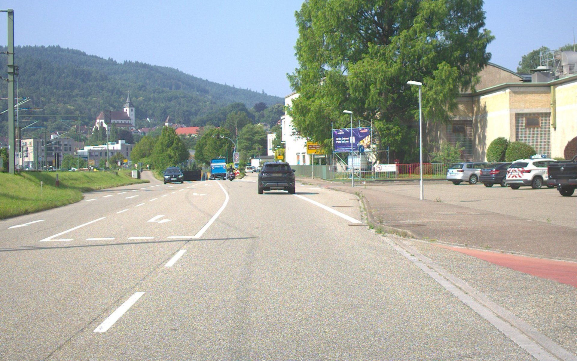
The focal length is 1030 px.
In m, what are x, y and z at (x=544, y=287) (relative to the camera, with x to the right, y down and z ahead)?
(3.13, 1.34, 12.54)

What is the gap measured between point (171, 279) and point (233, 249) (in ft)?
15.4

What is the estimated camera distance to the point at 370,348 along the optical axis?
340 inches

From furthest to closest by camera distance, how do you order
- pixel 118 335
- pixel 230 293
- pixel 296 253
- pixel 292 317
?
pixel 296 253 → pixel 230 293 → pixel 292 317 → pixel 118 335

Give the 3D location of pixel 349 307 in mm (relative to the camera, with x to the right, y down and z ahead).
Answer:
(681, 1409, 11225)

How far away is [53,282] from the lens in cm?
1350

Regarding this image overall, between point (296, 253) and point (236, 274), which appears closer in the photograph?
point (236, 274)

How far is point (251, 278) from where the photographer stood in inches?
546

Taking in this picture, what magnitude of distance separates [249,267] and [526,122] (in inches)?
2496

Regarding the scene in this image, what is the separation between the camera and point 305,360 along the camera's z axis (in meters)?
8.05

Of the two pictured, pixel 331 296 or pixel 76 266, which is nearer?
pixel 331 296

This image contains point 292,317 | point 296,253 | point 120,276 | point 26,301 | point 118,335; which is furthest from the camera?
point 296,253

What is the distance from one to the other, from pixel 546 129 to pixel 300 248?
6029 cm

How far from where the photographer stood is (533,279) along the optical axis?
13444mm

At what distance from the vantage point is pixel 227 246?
19078 mm

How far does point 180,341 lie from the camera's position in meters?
8.94

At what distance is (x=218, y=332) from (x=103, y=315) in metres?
1.64

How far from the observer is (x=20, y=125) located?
6318cm

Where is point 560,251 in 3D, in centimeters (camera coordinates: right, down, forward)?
(450, 122, 1694)

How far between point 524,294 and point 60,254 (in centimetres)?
880

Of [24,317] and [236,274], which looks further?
[236,274]

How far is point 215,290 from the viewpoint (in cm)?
1260

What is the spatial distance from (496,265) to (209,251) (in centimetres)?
531
